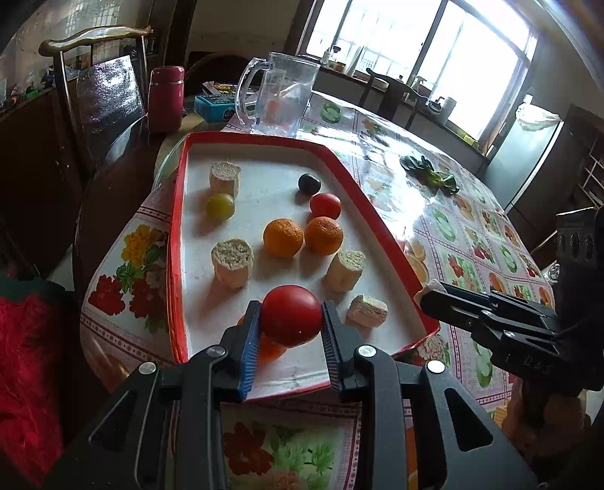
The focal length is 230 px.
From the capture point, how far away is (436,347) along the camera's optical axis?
0.187 meters

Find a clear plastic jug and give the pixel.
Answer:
(279, 94)

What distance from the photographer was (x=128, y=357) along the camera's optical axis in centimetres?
12.2

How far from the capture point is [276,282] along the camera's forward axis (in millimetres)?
188

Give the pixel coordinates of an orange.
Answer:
(270, 349)

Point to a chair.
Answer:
(98,94)

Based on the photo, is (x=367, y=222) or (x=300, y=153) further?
(x=300, y=153)

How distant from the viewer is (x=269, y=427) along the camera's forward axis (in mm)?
117

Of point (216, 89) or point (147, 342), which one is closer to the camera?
point (147, 342)

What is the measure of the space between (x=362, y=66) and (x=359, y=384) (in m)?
1.918

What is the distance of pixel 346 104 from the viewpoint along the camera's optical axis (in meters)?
0.506

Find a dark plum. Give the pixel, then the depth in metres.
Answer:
(308,184), 0.266 metres

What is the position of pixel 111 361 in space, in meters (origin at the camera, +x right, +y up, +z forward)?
(-0.132, -0.084, 0.118)

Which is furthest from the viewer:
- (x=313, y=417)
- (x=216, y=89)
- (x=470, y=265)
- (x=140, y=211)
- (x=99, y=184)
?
(x=216, y=89)

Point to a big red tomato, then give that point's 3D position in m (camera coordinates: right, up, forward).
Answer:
(291,315), at (0.001, -0.031, 0.103)

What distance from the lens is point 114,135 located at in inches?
16.98

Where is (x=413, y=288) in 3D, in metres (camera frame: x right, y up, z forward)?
(0.119, -0.040, 0.199)

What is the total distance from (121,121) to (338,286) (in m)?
0.677

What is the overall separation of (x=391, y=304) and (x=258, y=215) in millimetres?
160

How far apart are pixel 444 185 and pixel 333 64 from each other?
1418 millimetres

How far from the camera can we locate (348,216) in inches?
10.77

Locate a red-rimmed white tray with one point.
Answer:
(177, 241)

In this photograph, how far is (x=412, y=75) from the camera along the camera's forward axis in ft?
3.919
